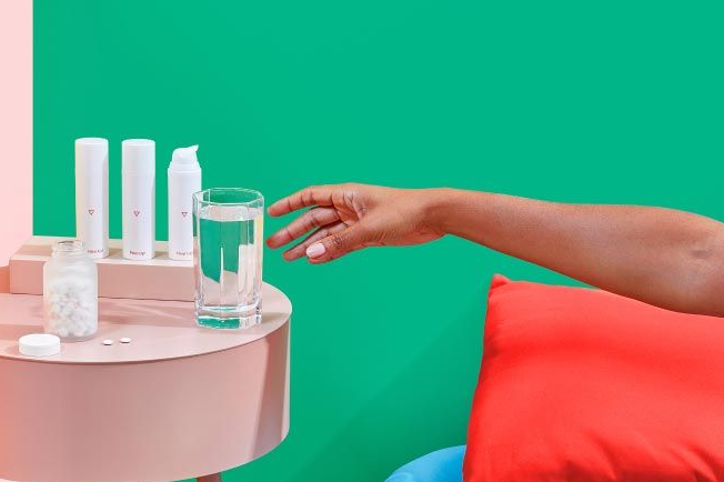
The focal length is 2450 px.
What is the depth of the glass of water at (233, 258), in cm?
226.2
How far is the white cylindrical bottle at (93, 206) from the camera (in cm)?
234.0
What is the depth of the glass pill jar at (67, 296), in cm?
221.6
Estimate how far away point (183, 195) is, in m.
2.32
